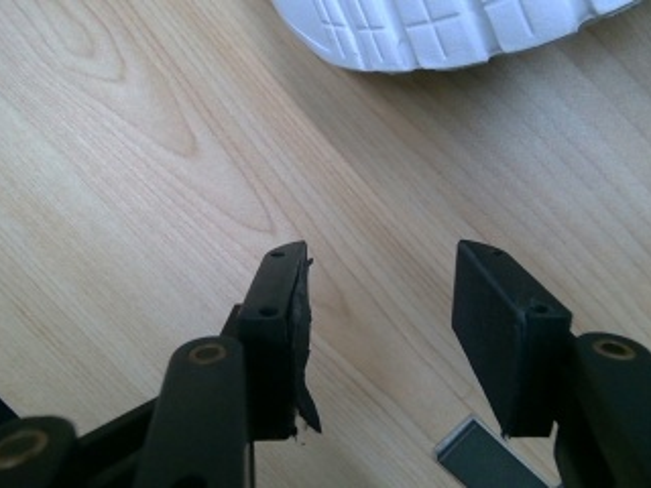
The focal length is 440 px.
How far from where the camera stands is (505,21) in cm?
9.4

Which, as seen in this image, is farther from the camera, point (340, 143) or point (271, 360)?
point (340, 143)

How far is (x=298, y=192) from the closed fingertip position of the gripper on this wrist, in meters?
0.059

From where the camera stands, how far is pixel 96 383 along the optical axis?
170mm

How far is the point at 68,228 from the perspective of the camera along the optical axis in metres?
0.166

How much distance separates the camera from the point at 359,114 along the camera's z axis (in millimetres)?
157

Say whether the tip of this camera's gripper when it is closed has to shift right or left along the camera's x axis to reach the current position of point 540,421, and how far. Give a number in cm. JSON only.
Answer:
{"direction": "right", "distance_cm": 2.3}

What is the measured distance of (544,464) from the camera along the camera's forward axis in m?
0.160

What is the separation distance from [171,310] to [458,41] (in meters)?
0.130

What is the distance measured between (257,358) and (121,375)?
11.6cm

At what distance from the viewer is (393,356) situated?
162 millimetres

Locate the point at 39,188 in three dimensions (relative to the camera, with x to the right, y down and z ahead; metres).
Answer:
(-0.105, -0.021, 0.166)

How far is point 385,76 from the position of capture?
0.509 feet

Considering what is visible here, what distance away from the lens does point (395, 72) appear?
113 millimetres

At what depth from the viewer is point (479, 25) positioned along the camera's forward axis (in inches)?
3.81

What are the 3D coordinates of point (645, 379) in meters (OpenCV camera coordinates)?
(0.045, 0.019, 0.059)

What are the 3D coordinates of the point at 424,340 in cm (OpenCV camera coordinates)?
(3.6, 3.5, 16.0)

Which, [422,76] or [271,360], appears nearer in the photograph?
[271,360]

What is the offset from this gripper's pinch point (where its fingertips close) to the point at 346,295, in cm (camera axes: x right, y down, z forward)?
(-0.6, 1.2, 4.9)

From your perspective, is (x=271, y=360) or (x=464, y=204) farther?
(x=464, y=204)

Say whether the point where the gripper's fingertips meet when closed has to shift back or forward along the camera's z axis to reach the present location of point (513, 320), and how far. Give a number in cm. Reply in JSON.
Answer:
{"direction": "back", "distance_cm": 4.0}

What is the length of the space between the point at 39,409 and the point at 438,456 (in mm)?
152

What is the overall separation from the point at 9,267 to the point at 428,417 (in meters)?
0.166

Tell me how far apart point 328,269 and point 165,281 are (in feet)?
0.197
